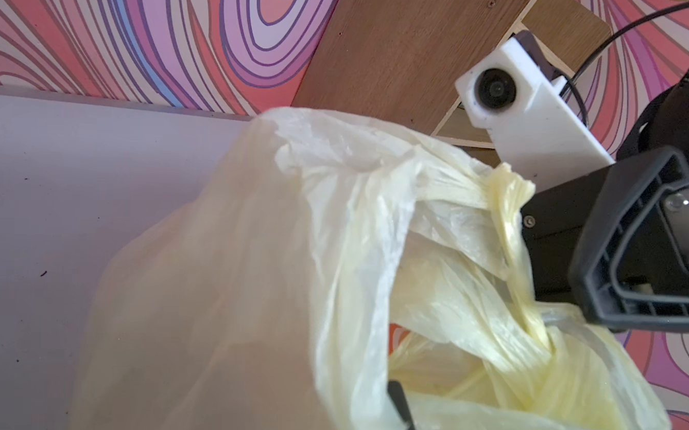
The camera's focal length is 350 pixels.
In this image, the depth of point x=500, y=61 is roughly 15.6 centimetres.
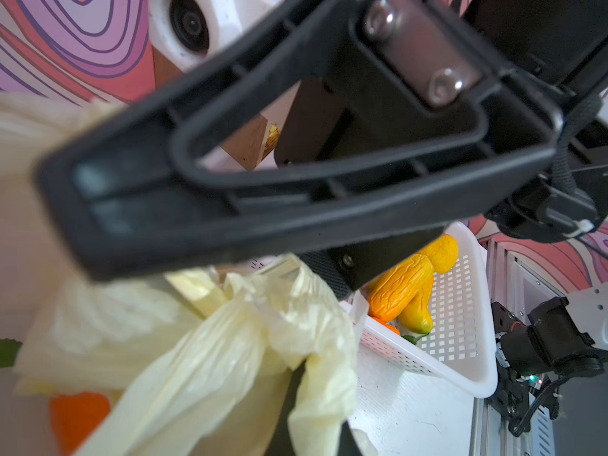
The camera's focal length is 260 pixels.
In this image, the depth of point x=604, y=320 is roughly 28.6 centimetres.
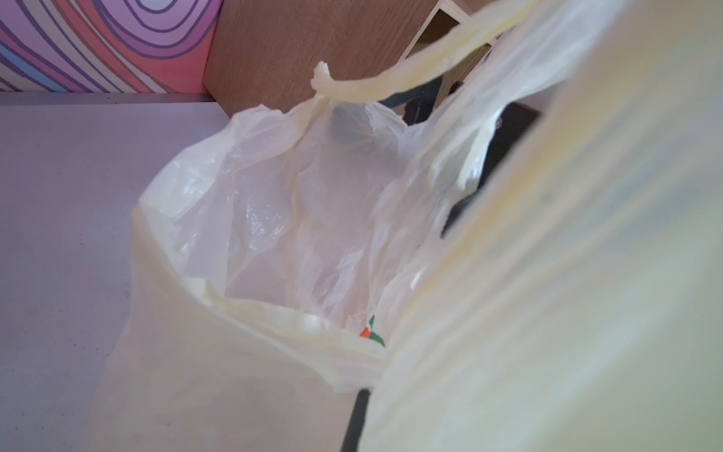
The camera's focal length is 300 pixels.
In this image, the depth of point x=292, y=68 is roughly 42.3 centimetres.
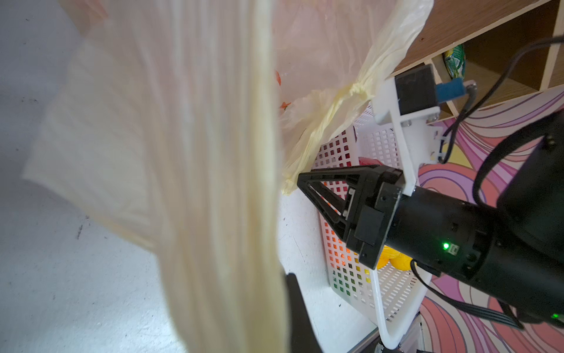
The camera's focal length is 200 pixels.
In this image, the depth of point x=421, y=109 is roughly 14.5 centimetres.
